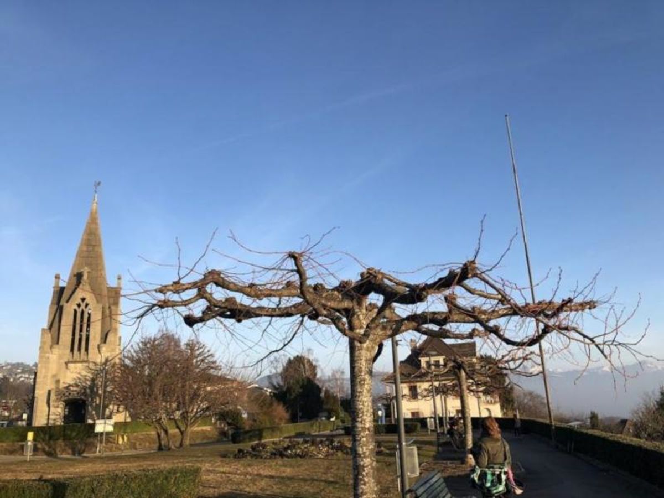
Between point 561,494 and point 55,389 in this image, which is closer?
point 561,494

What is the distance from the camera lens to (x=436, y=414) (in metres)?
30.1

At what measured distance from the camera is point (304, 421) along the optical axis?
68.2 m

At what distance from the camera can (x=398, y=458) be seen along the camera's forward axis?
30.7 feet

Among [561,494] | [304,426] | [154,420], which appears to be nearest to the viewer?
[561,494]

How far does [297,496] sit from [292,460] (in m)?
11.0

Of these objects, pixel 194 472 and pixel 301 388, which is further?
pixel 301 388

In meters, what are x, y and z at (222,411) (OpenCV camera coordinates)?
(-10.74, 15.93, 52.41)

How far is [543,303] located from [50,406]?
5381cm

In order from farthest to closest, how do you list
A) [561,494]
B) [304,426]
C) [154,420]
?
[304,426]
[154,420]
[561,494]

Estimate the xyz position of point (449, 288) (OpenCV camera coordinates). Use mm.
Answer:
(1622, 548, 7430)

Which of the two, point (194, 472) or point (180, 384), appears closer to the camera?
point (194, 472)

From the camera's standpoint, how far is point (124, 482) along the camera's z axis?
12.7 m

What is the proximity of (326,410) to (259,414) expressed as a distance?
46.8 feet

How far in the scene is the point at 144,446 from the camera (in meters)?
47.5

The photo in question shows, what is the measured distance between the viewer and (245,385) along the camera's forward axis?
132 feet

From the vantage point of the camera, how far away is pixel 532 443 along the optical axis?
32969 millimetres

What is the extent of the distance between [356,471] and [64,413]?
5190 centimetres

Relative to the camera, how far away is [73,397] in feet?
167

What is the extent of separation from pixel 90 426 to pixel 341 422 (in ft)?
106

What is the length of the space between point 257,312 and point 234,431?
44.1 meters

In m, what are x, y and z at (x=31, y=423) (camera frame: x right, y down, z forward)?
(-29.64, 17.15, 52.84)

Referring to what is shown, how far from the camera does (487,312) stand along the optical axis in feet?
26.0
